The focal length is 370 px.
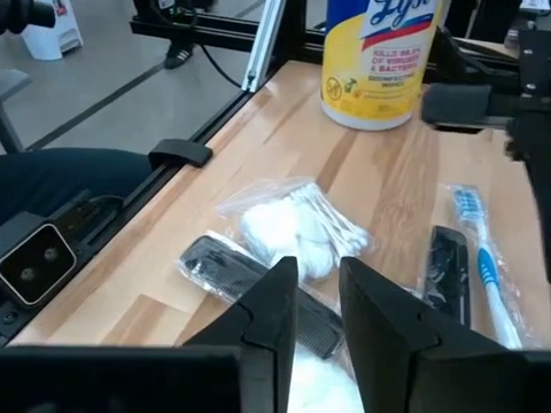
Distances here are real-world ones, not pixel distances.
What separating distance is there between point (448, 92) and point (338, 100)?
0.214 meters

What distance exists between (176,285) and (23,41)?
10.343ft

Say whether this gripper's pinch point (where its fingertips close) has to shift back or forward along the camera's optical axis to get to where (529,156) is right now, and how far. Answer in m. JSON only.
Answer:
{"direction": "forward", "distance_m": 0.073}

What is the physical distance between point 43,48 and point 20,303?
269.0 centimetres

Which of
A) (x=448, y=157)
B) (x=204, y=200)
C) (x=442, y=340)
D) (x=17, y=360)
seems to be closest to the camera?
(x=17, y=360)

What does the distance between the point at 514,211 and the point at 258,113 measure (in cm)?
28.0

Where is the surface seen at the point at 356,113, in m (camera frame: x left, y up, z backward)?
(-0.086, 0.099, -0.393)

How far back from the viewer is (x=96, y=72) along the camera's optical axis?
2298 millimetres

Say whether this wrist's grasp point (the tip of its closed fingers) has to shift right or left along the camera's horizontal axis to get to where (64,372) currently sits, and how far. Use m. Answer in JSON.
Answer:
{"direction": "left", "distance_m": 0.033}

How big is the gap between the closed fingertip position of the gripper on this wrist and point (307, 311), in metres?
0.121

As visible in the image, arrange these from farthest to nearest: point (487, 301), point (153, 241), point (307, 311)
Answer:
point (153, 241) > point (487, 301) > point (307, 311)

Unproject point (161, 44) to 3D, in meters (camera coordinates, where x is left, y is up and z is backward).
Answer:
(0.790, 1.126, -2.597)

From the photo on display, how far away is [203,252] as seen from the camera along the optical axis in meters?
0.262

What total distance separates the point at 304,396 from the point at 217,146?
0.877 ft

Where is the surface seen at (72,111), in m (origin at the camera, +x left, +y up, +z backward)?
(1.061, 0.497, -1.969)

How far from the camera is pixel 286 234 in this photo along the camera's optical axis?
0.884 ft

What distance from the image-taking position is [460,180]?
0.345 metres

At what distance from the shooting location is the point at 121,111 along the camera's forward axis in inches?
77.41

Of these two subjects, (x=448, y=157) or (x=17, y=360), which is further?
(x=448, y=157)

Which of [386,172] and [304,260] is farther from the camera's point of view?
[386,172]

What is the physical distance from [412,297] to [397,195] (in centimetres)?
26.9

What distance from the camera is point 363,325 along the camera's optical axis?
0.272 ft

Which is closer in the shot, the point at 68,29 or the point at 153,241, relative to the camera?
the point at 153,241

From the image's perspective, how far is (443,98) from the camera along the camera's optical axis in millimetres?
194

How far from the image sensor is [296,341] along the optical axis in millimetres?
214

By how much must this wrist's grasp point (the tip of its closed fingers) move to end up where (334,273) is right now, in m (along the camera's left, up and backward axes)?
(-0.030, -0.030, -0.162)

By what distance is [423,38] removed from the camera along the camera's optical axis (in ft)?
1.124
